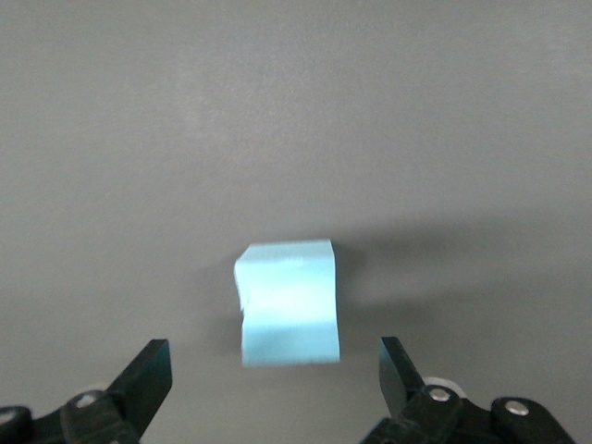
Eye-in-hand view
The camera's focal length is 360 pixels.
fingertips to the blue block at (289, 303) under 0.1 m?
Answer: Yes.
